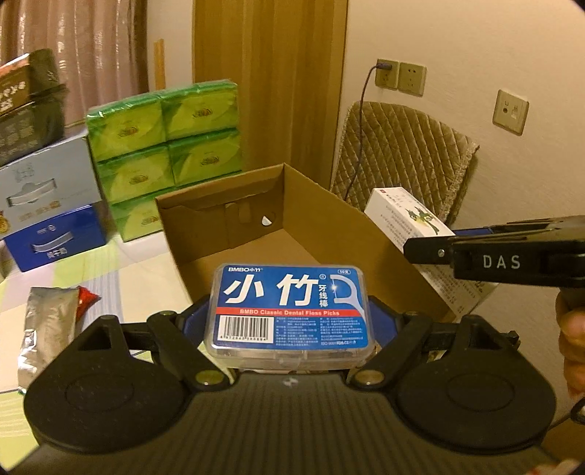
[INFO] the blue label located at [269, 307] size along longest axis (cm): 7.3
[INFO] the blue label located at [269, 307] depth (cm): 12.8
